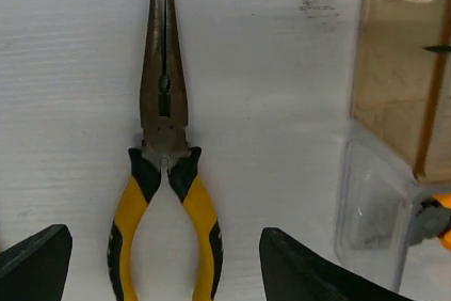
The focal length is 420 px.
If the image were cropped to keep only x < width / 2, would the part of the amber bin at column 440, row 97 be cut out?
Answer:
yes
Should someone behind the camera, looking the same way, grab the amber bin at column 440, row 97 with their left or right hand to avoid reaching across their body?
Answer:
right
